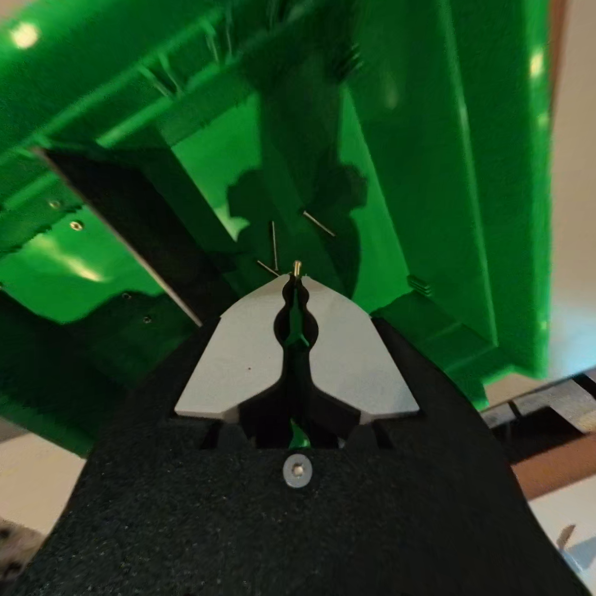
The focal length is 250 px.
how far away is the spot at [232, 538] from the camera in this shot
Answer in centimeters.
That's 4.0cm.
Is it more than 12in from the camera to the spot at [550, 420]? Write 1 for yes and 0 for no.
1
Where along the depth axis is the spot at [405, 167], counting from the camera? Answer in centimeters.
Depth: 14.5cm.
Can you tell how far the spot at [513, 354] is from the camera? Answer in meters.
The depth is 0.149m.
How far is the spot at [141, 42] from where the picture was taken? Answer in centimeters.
6.8cm from the camera.
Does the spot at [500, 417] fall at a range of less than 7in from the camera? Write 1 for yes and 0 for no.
0
